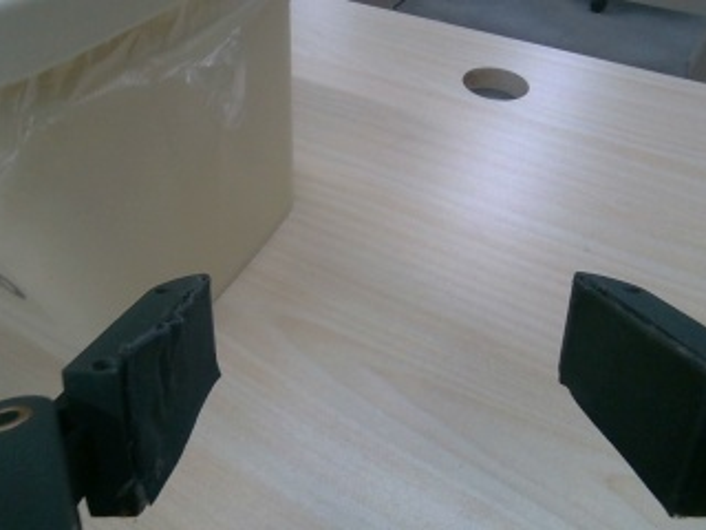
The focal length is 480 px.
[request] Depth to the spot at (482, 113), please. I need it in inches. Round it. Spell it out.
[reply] Thirteen inches.
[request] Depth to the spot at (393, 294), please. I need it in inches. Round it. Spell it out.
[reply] Nine inches.
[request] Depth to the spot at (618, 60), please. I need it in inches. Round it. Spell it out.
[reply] Sixty-nine inches.
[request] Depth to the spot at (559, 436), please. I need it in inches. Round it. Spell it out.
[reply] Seven inches.
